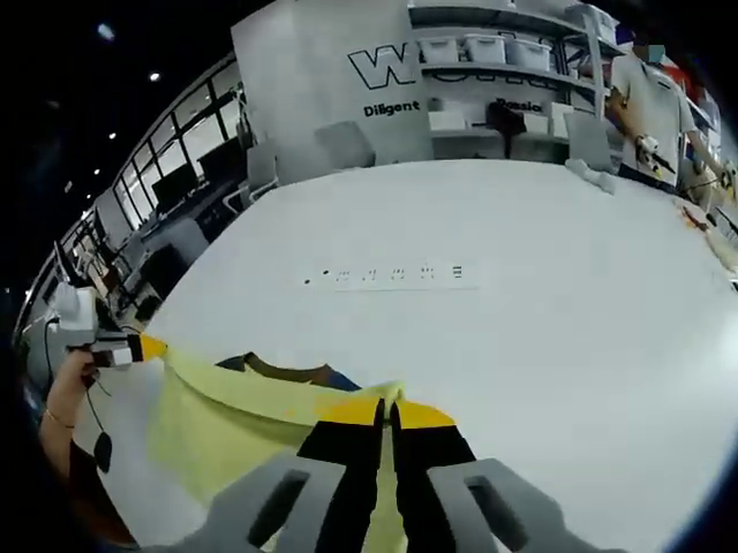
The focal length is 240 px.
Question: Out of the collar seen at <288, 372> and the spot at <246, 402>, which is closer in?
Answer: The closer one is the spot at <246, 402>.

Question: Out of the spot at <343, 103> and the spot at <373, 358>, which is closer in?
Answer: The closer one is the spot at <373, 358>.

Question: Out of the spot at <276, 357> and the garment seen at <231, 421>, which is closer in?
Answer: The closer one is the garment seen at <231, 421>.

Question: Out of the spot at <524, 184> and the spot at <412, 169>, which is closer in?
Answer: The closer one is the spot at <524, 184>.

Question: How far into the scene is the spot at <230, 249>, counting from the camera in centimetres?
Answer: 55.3 centimeters or so.

